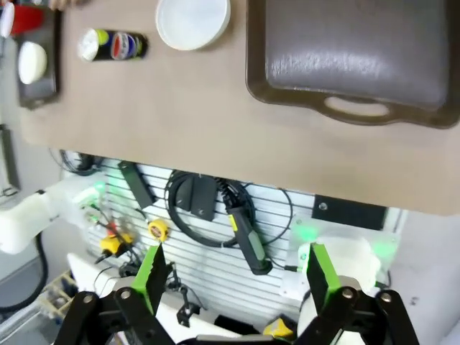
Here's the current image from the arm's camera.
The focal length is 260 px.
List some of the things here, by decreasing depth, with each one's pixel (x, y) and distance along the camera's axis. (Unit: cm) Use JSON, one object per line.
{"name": "yellow tape measure", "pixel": [158, 228], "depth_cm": 71.1}
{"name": "dark gray tray", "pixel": [44, 90], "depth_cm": 56.5}
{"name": "white bowl", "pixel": [32, 60], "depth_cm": 47.4}
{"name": "white bowl", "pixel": [181, 24], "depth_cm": 35.2}
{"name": "brown serving tray", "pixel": [258, 85], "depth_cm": 33.0}
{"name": "black soda can", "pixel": [97, 44], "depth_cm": 29.8}

